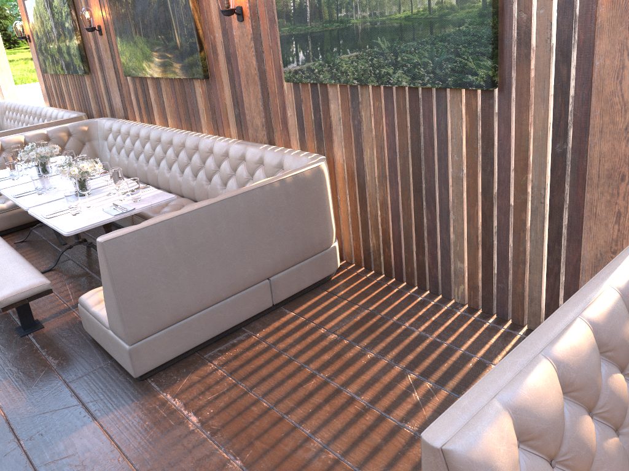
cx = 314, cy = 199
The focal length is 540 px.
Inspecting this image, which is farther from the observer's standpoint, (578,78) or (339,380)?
(339,380)

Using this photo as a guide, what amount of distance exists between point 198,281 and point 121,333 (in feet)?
1.58

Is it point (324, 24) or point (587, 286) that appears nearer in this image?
point (587, 286)

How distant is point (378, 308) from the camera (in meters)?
3.43

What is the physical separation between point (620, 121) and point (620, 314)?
1037mm

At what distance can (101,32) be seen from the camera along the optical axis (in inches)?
241

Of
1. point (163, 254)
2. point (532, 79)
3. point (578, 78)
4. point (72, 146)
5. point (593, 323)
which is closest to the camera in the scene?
point (593, 323)

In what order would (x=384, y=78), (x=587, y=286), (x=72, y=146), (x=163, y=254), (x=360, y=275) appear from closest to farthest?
(x=587, y=286) → (x=163, y=254) → (x=384, y=78) → (x=360, y=275) → (x=72, y=146)

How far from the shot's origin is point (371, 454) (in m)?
2.34

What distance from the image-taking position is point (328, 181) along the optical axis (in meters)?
3.70

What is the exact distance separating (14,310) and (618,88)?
4032 mm

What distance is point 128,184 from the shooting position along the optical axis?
12.4ft

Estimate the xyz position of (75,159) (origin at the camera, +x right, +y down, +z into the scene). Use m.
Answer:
(-2.00, -0.33, 4.55)

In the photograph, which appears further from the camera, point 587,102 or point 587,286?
point 587,102

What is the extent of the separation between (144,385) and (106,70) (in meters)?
4.49

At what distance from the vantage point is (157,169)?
17.9 ft

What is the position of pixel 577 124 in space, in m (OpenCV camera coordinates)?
(1.22, -0.35, 2.53)

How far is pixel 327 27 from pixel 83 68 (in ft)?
14.4

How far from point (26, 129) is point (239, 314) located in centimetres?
461

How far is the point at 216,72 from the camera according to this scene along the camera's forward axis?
15.2ft

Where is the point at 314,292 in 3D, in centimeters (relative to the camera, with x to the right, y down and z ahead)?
(0, 64, 372)

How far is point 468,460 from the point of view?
1.22 metres

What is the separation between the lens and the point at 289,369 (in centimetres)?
294
